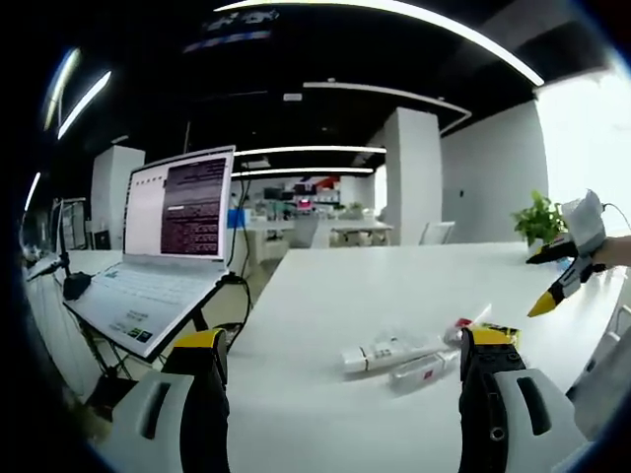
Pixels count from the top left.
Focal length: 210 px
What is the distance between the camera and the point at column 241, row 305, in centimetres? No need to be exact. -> 205 cm
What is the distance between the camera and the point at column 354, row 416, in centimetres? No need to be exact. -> 19 cm
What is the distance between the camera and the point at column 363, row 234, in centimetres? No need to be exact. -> 443 cm
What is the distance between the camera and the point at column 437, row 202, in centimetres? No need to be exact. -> 278 cm
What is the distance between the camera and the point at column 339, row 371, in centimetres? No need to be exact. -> 27 cm
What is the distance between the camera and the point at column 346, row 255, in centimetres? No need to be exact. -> 102 cm
